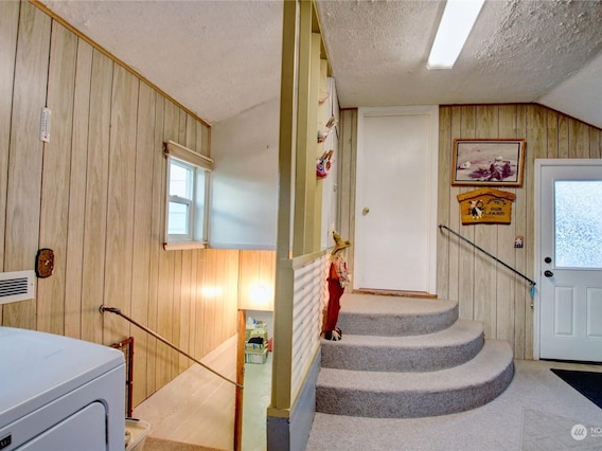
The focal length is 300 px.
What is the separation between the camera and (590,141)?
10.1ft

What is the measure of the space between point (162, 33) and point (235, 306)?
3.05 metres

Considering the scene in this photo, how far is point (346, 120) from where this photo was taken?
3.59 metres

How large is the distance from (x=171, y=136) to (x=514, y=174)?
3.48 meters

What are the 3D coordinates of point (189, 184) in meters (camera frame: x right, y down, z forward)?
(-1.12, -0.41, 3.07)

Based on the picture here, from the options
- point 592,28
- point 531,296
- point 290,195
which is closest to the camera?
point 290,195

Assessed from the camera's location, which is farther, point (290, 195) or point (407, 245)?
point (407, 245)

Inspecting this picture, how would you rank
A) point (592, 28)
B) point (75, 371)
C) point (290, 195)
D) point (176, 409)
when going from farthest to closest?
point (176, 409) → point (592, 28) → point (290, 195) → point (75, 371)

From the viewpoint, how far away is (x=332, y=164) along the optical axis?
2.76m

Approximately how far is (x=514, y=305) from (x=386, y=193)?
1831mm

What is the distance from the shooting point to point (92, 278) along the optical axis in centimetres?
189

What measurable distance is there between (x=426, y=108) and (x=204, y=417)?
13.0ft

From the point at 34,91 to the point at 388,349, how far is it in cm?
274

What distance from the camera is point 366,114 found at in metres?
3.52

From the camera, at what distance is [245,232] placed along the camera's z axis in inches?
125

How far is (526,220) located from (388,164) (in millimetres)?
1593

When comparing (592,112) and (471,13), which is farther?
(592,112)

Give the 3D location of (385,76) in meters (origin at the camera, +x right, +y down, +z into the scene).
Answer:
(0.80, -1.40, 2.81)

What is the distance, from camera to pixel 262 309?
3823 millimetres

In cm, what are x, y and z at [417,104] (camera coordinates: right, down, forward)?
(132, -138, 338)

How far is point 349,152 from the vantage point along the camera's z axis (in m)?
3.53

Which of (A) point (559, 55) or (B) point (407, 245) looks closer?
(A) point (559, 55)

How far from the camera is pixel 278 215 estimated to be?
162 centimetres
